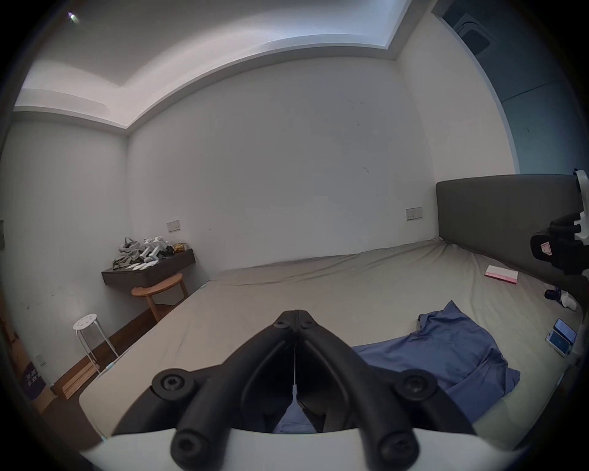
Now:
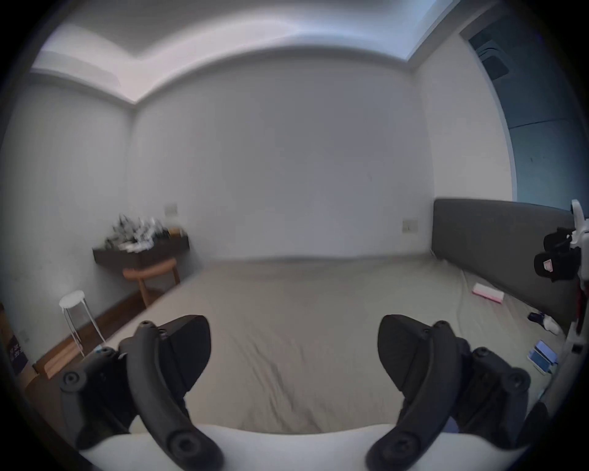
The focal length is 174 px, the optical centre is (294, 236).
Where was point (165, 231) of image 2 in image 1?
[169, 247]
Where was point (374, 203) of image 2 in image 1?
[374, 195]
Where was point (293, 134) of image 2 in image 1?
[283, 136]
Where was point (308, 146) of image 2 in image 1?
[299, 146]
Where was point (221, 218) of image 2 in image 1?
[222, 228]
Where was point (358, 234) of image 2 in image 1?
[362, 228]
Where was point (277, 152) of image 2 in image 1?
[269, 156]
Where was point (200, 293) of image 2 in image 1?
[207, 304]
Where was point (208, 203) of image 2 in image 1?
[208, 215]
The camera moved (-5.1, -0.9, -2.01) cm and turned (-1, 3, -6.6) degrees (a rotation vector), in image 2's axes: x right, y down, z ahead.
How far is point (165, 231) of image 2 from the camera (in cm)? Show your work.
Same point in image 1: (169, 247)
Lens distortion: too large to triangulate
Estimated depth: about 119.9 cm
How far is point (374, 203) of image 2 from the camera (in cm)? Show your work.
Same point in image 1: (374, 195)
Lens distortion: too large to triangulate
Estimated depth: about 130.0 cm
